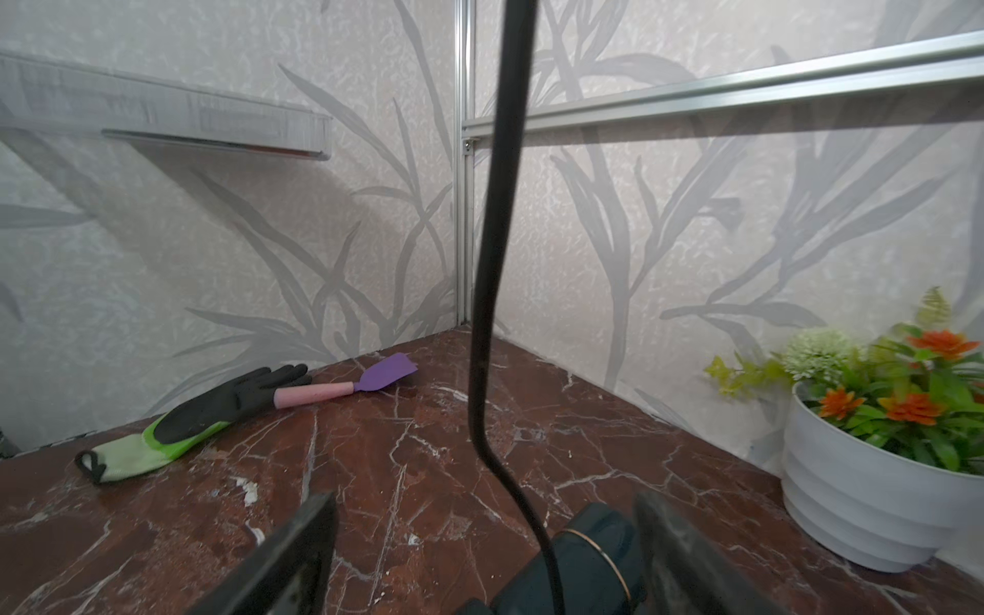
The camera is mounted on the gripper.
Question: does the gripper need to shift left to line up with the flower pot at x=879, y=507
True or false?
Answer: False

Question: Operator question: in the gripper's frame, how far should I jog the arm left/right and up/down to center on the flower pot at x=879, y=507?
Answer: Right by 31.4cm, down by 16.4cm

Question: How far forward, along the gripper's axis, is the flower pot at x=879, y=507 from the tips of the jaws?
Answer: 11.9cm

